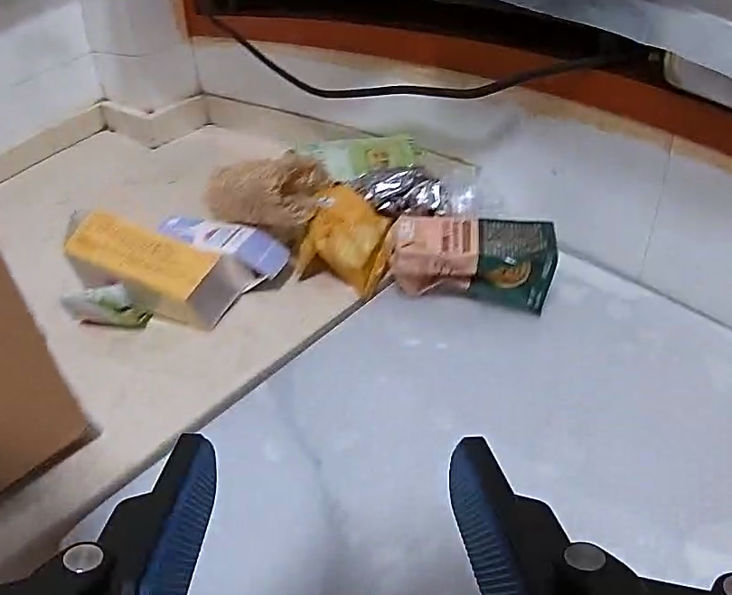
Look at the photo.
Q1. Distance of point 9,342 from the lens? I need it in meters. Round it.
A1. Depth: 0.36 m.

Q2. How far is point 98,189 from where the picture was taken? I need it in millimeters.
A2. 555 mm.

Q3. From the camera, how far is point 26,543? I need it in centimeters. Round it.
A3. It's 24 cm away.

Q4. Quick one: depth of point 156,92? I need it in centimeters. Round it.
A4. Close to 61 cm.

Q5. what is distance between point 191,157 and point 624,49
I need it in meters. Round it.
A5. Roughly 0.45 m in a straight line.

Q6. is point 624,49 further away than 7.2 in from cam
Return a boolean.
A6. True

